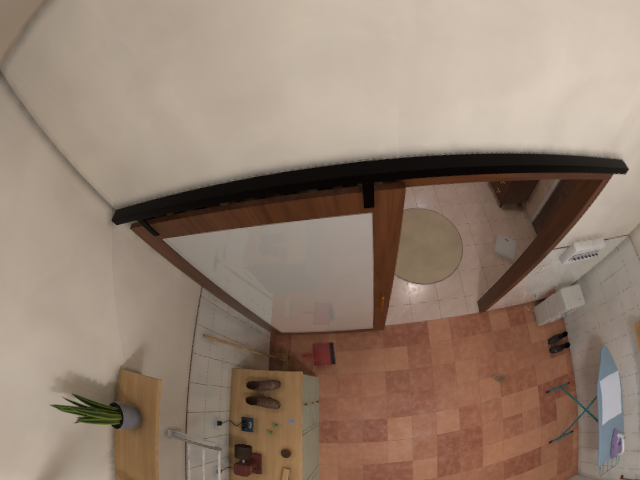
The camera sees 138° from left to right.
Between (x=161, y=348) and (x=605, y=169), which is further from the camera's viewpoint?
(x=161, y=348)

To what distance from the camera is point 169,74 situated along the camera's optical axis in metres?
0.532

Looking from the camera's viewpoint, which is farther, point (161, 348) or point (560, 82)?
point (161, 348)

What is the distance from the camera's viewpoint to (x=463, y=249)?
116.41 inches

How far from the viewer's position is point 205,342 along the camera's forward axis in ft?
5.339

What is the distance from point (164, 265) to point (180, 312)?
31.3 cm

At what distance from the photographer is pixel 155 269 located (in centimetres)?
127.2

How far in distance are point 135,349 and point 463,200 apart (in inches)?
153.11

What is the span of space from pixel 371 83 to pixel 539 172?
694 millimetres

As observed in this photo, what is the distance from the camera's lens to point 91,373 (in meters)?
0.717

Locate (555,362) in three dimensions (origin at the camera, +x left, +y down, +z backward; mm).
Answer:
(-2699, 1404, -1952)

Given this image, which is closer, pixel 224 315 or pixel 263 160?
pixel 263 160

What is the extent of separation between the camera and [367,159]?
82.4cm

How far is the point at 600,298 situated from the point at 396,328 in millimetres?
2330

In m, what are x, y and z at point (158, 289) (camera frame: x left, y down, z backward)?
(0.901, 0.276, -1.275)

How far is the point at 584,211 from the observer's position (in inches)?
37.63

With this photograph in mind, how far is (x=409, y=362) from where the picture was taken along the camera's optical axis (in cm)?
242.7

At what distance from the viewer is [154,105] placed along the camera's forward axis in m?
0.605

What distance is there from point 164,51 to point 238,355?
7.158ft

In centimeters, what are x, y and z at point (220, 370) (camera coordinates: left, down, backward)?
(74.9, 98.2, -173.6)

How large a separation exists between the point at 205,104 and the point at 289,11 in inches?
13.62

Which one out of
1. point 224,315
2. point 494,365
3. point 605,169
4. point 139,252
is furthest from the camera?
point 494,365

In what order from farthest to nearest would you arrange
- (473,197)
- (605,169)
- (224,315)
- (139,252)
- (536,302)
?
(473,197) > (536,302) > (224,315) > (139,252) > (605,169)
